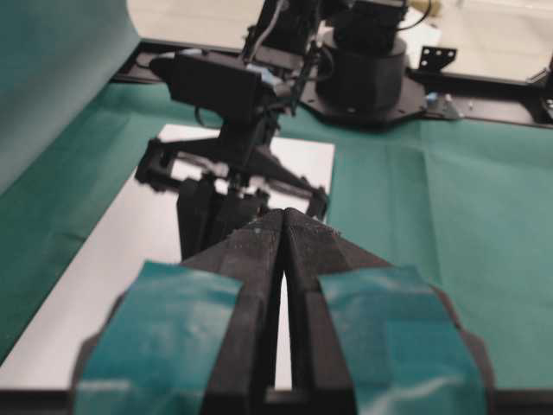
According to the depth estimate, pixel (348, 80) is 744 millimetres from the camera.
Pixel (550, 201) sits 615 millimetres from the camera.
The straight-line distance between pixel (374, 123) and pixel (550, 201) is 236 millimetres.
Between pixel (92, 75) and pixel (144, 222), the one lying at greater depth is pixel (92, 75).
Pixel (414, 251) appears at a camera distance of 520 millimetres.
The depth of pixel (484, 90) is 909 millimetres.
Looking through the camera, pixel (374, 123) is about 733 millimetres away.
